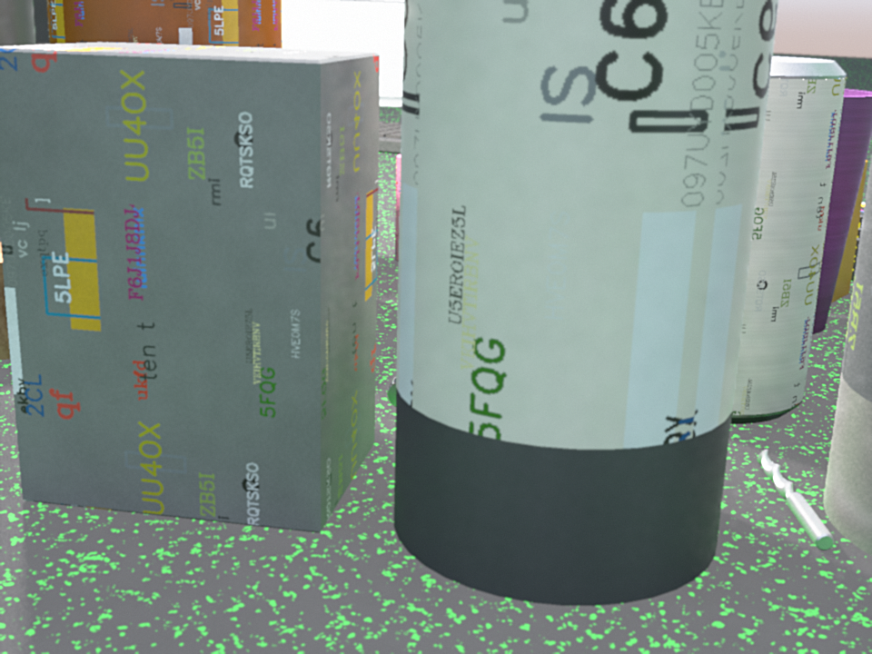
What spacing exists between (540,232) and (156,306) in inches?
4.14

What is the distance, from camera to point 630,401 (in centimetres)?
24.2

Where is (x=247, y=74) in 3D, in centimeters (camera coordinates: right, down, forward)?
(-4.5, -6.0, 25.6)

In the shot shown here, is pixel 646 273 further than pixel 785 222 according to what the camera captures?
No

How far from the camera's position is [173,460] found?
287 millimetres

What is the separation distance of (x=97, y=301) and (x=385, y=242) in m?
0.380

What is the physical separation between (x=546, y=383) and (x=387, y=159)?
0.797 m

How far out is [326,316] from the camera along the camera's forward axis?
0.901ft

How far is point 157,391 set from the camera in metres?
0.283

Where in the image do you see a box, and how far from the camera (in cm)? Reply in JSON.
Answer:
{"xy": [191, 276], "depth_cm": 27.2}

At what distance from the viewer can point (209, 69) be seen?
25.7 centimetres

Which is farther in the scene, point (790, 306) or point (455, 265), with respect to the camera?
point (790, 306)

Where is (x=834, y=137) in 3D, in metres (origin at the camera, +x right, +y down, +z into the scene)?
(0.131, -0.062, 0.356)

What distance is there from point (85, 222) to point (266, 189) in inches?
1.93

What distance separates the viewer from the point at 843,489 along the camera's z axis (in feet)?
0.965

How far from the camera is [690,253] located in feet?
0.776

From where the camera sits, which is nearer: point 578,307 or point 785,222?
point 578,307

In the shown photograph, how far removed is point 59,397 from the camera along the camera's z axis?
0.288 metres
